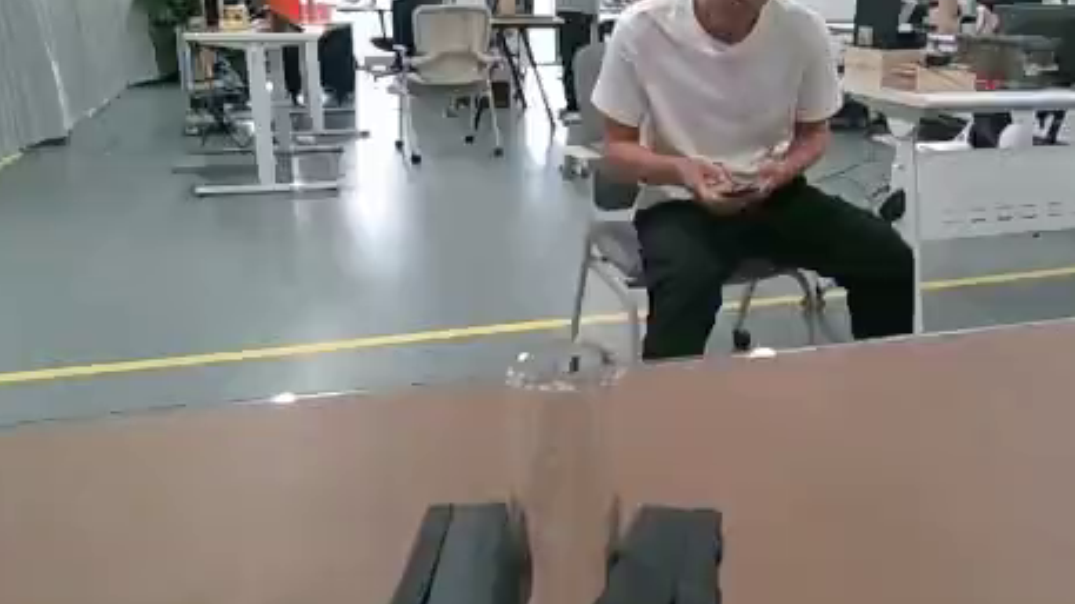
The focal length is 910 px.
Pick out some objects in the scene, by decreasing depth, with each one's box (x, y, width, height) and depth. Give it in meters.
- gray office chair: [395, 5, 108, 160]; 4.796 m
- white desk: [181, 24, 165, 171]; 4.108 m
- cardboard box: [844, 47, 132, 47]; 2.523 m

